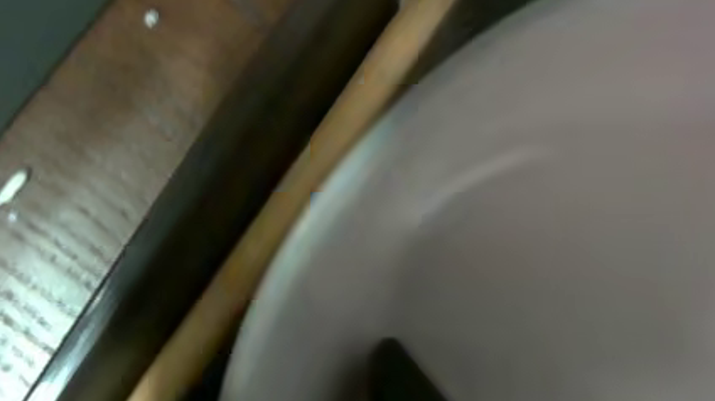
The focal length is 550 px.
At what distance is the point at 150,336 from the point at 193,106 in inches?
1.61

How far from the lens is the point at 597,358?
0.096m

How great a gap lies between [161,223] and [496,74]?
0.060 m

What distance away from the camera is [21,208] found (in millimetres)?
89

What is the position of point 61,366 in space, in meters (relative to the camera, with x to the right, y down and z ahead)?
(-0.052, 0.029, 0.093)

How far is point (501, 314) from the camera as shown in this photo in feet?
0.300

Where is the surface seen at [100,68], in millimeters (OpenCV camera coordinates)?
(-43, -22, 87)

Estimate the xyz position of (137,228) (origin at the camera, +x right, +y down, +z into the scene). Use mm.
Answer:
(-38, 5, 92)

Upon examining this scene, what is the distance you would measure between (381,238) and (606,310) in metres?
0.041

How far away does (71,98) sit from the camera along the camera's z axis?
3.43 inches

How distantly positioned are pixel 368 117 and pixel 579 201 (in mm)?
36

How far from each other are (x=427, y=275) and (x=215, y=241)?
0.036 m

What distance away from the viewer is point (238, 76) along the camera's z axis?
3.56 inches

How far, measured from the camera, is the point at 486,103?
0.274 feet

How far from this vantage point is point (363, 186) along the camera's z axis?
0.081m

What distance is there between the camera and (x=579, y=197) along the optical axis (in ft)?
0.296

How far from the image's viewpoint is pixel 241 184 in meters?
0.093
